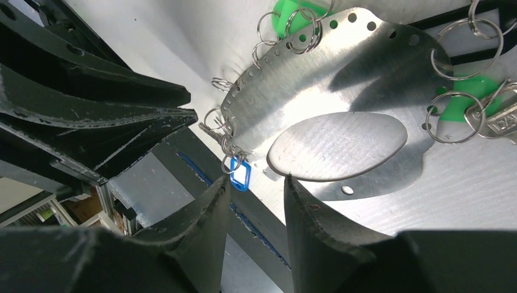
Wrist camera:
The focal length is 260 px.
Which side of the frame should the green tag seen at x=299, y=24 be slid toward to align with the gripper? Left
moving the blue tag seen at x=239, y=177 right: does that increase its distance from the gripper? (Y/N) N
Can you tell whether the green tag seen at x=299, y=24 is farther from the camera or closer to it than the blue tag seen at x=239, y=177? Closer
